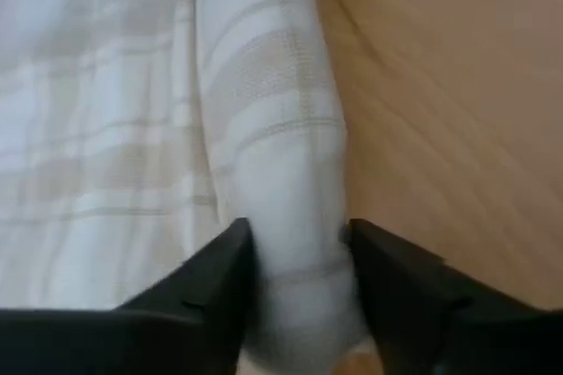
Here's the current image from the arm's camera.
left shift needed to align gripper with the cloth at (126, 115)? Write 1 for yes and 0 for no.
1
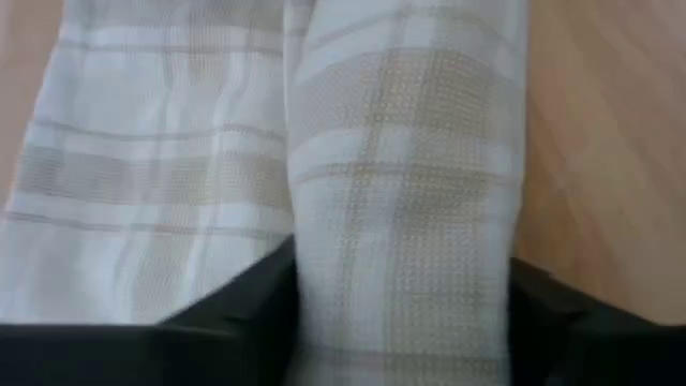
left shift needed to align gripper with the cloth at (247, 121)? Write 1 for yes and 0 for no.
1
